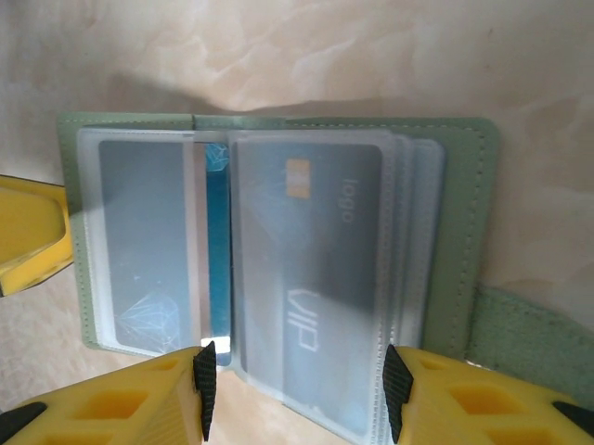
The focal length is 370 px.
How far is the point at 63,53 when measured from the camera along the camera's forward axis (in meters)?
0.194

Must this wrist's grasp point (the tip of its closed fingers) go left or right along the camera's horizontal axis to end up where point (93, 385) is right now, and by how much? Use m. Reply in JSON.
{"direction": "left", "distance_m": 0.040}

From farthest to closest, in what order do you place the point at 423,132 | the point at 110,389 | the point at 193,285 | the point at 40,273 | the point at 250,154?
1. the point at 40,273
2. the point at 193,285
3. the point at 250,154
4. the point at 423,132
5. the point at 110,389

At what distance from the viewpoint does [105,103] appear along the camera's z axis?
17.9 cm

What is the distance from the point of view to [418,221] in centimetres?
9.5

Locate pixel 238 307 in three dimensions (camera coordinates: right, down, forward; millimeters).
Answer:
(-22, 29, 133)

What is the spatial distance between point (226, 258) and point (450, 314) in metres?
0.076

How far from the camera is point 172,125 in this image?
0.442ft

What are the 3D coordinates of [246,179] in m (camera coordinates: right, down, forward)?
(-0.016, -0.015, 0.117)

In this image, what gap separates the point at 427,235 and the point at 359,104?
0.041 metres

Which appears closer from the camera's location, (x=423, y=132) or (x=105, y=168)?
(x=423, y=132)

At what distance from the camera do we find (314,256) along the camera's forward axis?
0.109 meters

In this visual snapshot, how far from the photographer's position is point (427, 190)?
0.093 m

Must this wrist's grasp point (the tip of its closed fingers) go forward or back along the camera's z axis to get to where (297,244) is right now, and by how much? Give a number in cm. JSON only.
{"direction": "forward", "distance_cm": 1.8}

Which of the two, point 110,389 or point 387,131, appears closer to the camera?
point 110,389

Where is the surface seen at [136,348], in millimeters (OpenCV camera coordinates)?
(-68, 52, 154)

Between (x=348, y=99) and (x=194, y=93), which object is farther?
(x=194, y=93)

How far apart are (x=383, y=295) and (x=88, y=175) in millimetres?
121

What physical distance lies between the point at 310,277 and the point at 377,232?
26 millimetres

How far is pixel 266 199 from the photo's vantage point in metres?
0.114

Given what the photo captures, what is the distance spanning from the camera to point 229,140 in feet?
0.403

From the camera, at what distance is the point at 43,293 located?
281 mm

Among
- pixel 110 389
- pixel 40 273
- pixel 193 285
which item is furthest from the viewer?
pixel 40 273

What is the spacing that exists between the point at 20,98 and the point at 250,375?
237 mm

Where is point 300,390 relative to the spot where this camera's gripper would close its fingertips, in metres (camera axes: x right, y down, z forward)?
(0.000, 0.021, 0.030)

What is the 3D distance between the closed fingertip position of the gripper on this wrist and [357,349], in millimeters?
22
